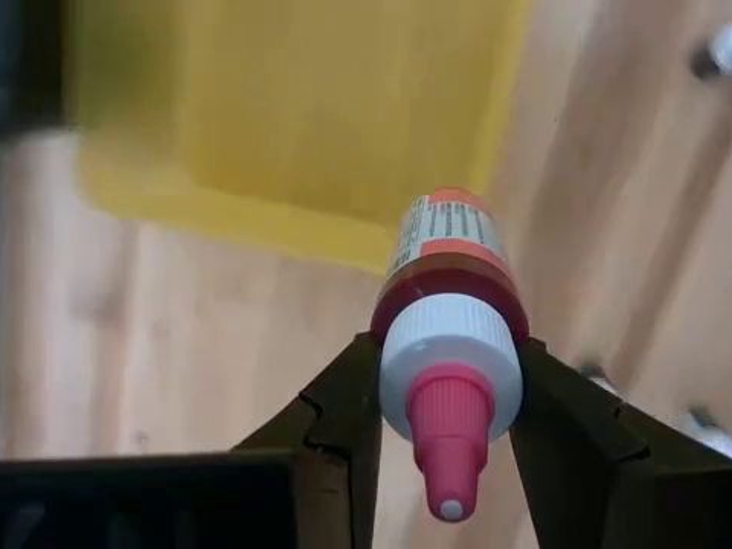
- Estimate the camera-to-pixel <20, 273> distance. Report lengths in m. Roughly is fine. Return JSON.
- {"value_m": 0.34}
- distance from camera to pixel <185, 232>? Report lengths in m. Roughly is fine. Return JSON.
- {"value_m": 0.31}
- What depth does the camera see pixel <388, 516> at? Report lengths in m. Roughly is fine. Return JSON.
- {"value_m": 0.33}
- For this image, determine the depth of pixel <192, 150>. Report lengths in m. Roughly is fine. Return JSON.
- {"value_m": 0.30}
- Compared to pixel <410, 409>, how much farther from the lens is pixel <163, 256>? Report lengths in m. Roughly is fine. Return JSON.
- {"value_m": 0.23}
